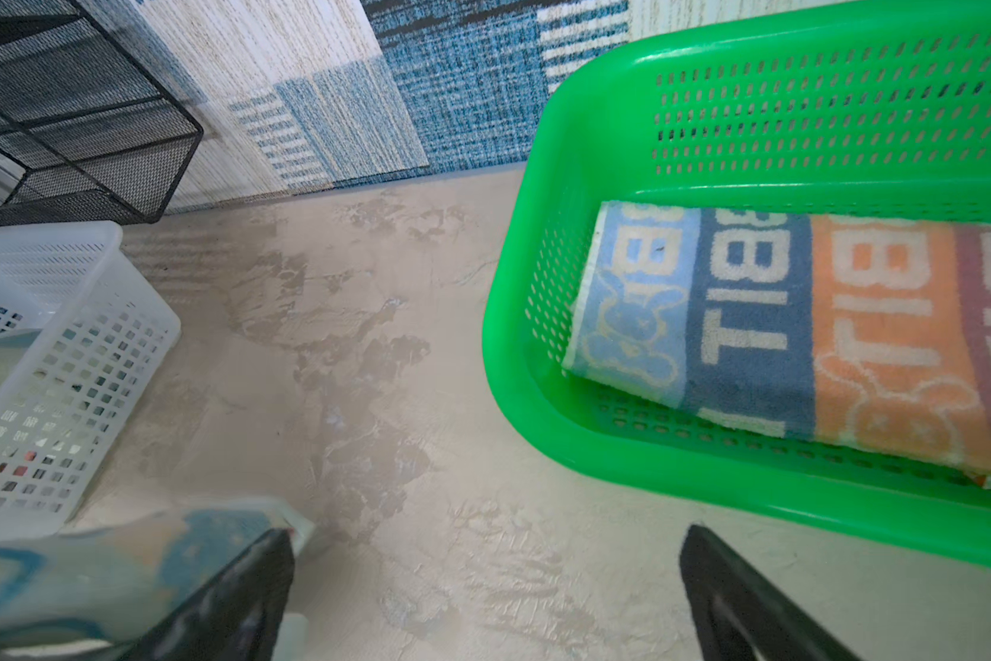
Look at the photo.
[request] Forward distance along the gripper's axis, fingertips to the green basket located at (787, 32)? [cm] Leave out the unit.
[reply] 21.6
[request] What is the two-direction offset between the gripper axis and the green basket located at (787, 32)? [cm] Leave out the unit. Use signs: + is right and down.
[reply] [+17.8, -12.6]
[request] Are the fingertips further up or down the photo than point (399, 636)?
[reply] up
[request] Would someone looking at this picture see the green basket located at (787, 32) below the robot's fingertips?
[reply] no
